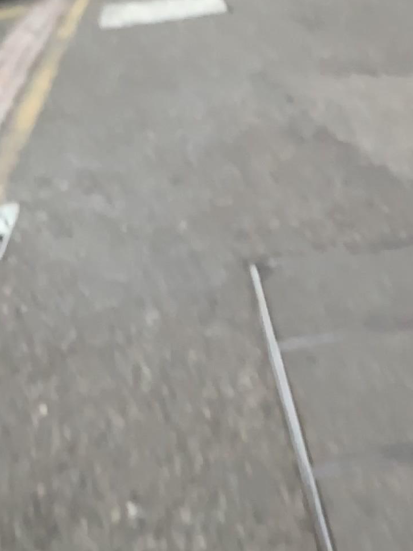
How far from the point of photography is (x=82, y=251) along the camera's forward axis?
340 cm

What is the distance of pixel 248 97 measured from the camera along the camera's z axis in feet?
15.8

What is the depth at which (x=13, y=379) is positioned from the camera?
2.68 meters

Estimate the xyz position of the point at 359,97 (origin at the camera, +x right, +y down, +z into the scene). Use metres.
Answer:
(0.77, -0.89, 4.58)

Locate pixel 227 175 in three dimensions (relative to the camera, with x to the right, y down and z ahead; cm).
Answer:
(9, -42, 388)

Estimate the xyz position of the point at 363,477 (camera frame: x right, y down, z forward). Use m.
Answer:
(0.35, 0.44, 2.08)

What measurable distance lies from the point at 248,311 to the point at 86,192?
1364 mm

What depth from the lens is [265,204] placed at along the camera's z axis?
354 cm

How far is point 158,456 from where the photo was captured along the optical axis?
7.42 ft

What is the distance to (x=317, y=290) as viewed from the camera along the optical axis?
2.88 metres

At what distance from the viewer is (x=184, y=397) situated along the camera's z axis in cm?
247

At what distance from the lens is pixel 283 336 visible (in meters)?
2.66

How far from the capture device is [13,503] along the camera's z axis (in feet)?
7.20
